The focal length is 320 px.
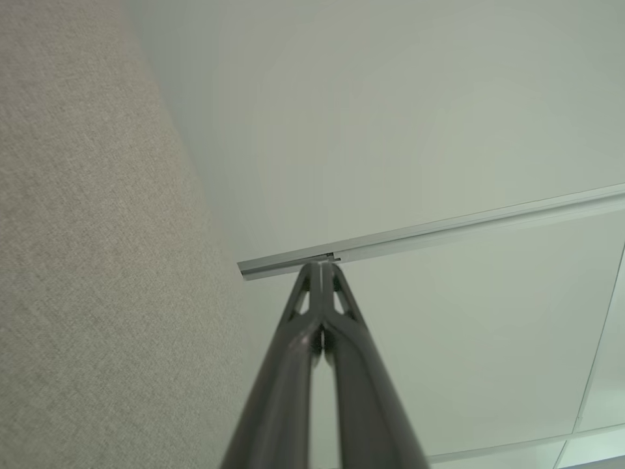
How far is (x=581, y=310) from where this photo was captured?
2.538 feet

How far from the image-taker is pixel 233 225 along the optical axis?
0.712 m

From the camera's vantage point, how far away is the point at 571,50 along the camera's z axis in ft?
1.646

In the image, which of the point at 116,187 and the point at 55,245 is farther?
the point at 116,187

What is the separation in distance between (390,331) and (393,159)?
450mm

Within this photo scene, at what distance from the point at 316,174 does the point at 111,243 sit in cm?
46.8

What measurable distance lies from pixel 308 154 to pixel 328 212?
129 millimetres

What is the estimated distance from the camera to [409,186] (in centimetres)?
64.3

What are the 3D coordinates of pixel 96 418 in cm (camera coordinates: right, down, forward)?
(-11.6, 9.9, 17.6)

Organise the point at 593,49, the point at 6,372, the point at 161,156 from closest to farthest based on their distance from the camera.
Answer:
the point at 6,372 → the point at 161,156 → the point at 593,49

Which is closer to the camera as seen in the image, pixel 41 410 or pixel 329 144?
pixel 41 410

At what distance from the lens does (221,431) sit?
11.49 inches

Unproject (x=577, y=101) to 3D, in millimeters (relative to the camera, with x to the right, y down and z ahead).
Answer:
(473, -237, 539)

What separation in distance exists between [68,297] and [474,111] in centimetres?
63.0

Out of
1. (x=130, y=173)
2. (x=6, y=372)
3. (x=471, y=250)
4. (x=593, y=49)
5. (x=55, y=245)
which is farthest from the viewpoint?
(x=471, y=250)

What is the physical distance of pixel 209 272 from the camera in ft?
1.097

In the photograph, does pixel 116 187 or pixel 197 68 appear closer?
pixel 116 187

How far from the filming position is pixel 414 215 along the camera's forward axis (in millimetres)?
675

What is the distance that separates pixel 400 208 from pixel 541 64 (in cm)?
34.9

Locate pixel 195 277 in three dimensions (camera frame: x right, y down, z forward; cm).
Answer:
(-10.7, 4.0, 30.4)

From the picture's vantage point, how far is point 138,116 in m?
0.268

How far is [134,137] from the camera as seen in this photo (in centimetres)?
25.6

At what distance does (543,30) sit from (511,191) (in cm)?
28.7
